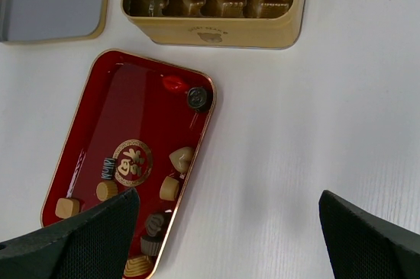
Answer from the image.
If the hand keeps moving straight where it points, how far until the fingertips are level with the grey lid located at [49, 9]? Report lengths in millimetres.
Approximately 340mm.

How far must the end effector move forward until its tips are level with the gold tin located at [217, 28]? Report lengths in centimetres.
Approximately 20.9cm.

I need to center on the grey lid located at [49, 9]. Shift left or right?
Left.

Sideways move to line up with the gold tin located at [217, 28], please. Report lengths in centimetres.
Left: 1.4cm.

